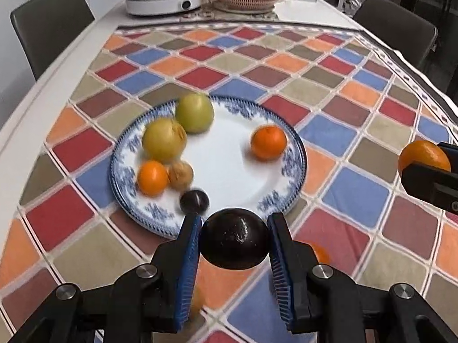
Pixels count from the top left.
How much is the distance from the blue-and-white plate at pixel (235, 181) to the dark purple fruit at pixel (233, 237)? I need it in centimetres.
18.3 centimetres
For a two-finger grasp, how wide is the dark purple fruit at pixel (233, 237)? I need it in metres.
0.028 metres
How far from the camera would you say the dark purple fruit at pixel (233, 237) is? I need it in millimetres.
100 millimetres
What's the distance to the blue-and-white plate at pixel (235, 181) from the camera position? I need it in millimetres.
283 millimetres
